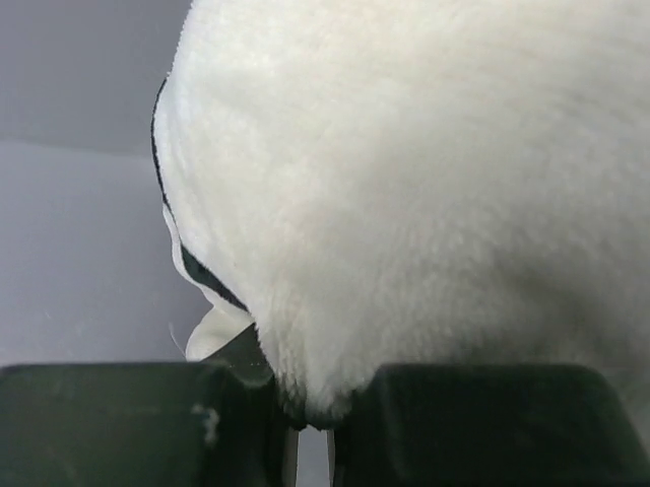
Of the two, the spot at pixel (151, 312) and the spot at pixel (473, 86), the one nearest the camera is the spot at pixel (473, 86).
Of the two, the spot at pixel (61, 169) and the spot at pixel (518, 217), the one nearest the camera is the spot at pixel (518, 217).
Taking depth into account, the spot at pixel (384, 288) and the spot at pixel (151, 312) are 30.4 centimetres apart.
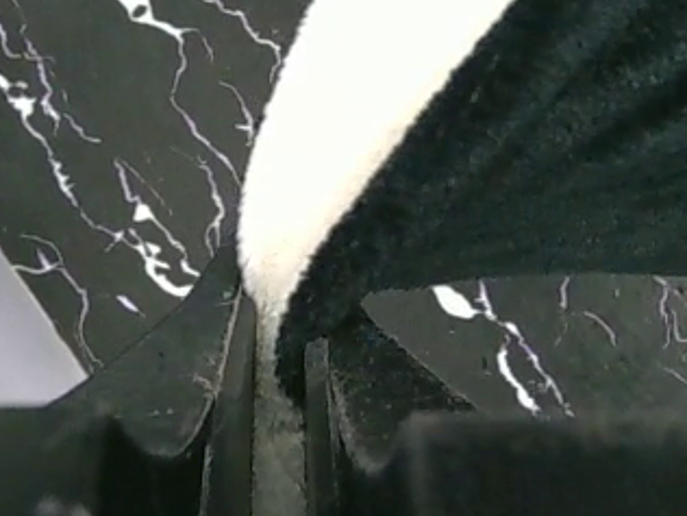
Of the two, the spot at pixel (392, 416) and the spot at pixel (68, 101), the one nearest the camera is the spot at pixel (392, 416).
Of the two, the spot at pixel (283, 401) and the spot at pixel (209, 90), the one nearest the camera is the spot at pixel (283, 401).
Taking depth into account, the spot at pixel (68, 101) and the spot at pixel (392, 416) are 30.1 centimetres apart.
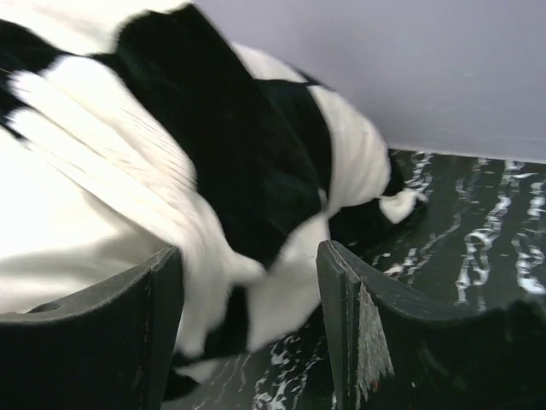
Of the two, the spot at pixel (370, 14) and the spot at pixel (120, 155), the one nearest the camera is the spot at pixel (120, 155).
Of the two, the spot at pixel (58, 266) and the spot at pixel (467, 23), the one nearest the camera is the spot at pixel (58, 266).
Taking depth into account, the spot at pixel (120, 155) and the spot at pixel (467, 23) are 40.7 centimetres apart.
